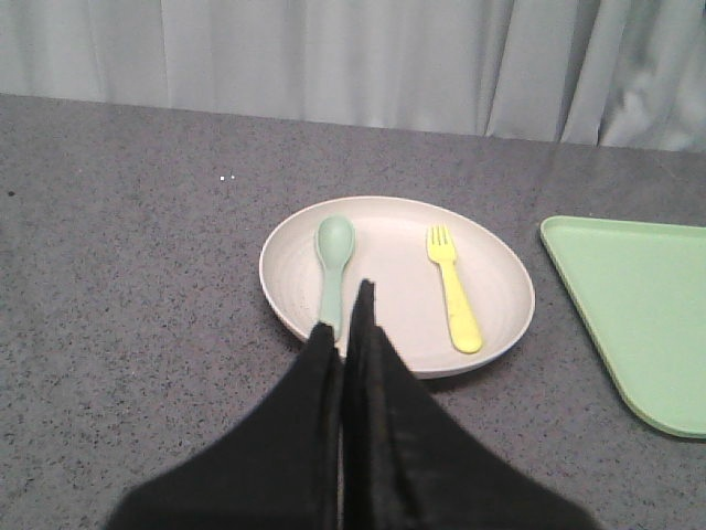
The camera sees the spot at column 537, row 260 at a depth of 0.53 m.
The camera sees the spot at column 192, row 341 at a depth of 0.40 m.
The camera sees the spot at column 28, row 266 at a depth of 0.45 m.
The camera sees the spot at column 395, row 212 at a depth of 0.53 m.
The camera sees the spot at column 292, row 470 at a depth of 0.06 m.
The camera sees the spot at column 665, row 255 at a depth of 0.55 m.
